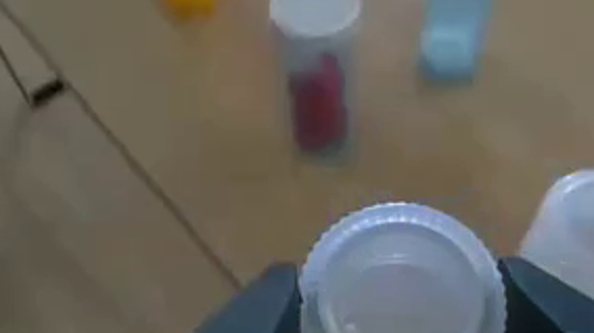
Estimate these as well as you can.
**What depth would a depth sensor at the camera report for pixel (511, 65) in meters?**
0.259 m

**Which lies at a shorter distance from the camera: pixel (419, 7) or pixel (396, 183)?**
pixel (396, 183)

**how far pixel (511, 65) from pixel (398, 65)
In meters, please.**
0.044 m

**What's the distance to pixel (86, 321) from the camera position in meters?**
0.366 m

